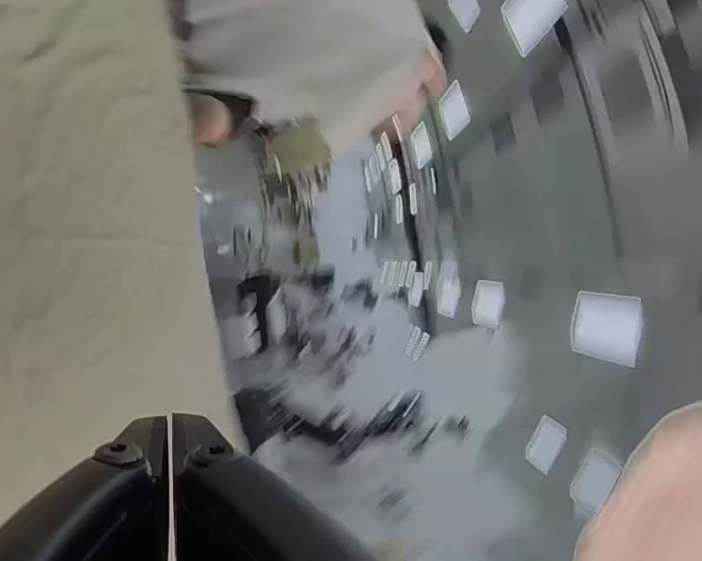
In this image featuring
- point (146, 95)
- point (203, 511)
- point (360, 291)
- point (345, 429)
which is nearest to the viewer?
point (203, 511)

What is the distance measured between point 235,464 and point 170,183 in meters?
0.905

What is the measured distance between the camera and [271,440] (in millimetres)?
2721

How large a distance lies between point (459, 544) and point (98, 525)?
3.063 m

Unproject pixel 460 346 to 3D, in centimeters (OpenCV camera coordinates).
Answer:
(146.0, 86.4, 649.3)

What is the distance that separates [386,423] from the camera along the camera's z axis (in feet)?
9.800

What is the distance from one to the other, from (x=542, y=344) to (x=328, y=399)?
3566 mm

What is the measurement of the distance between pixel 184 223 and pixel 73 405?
0.603 metres

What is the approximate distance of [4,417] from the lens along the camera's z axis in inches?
12.38

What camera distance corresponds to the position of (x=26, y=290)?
37.2cm

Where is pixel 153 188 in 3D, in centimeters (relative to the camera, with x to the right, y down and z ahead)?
(-33.9, -15.9, 79.2)

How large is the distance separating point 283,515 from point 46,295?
1.415 ft

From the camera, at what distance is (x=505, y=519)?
2830 millimetres

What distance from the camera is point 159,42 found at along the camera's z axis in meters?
0.940

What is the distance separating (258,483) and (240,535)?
0.41 inches

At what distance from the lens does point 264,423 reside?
2.704 meters

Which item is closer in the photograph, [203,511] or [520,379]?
[203,511]

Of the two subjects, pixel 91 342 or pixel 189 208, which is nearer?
pixel 91 342

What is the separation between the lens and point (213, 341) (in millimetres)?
1082

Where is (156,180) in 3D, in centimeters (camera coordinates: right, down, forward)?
(-34.2, -17.7, 81.0)

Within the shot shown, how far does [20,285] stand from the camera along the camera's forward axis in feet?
1.191

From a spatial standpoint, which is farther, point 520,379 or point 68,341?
point 520,379

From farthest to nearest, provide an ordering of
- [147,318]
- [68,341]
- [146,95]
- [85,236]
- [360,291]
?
[360,291] > [146,95] > [147,318] > [85,236] > [68,341]
